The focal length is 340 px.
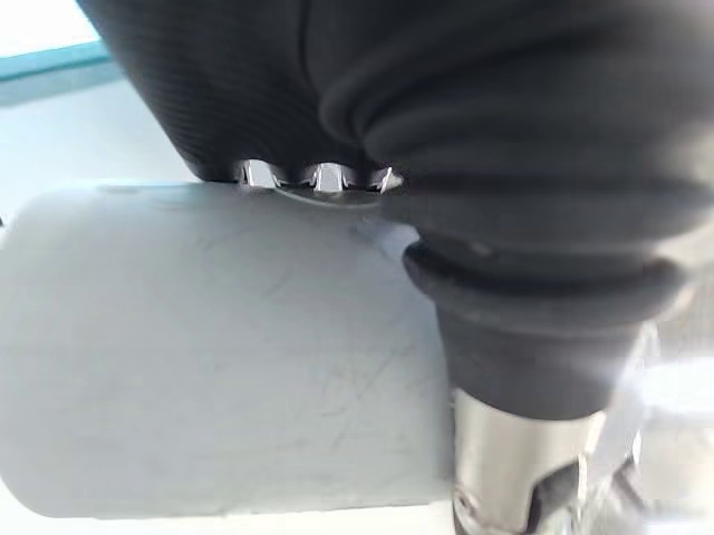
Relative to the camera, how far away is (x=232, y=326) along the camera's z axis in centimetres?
7.3

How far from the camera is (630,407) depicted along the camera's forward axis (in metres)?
0.085

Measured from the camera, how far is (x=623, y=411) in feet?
0.276

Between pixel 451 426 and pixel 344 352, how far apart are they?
1.19 inches

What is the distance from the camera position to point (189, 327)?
72mm

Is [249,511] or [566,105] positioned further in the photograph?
[249,511]

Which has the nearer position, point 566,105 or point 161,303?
point 566,105

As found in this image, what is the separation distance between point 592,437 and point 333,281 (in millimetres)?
64

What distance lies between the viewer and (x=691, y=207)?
5.1 centimetres

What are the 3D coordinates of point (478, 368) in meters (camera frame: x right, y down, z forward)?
(0.022, 0.018, 0.067)

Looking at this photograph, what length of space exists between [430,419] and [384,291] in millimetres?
31

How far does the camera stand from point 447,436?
77 millimetres

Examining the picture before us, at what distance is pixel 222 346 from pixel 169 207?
0.037 meters

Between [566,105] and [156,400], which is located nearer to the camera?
[566,105]

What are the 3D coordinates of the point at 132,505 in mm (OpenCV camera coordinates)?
(-53, 52, 76)

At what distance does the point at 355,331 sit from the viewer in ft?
0.247

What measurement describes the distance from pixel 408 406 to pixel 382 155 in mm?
54

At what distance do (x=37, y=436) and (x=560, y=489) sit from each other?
0.112 meters

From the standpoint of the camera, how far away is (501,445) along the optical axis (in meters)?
0.070

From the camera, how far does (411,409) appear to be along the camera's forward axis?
75 mm

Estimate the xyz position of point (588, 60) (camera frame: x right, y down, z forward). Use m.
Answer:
(0.028, -0.027, 0.042)
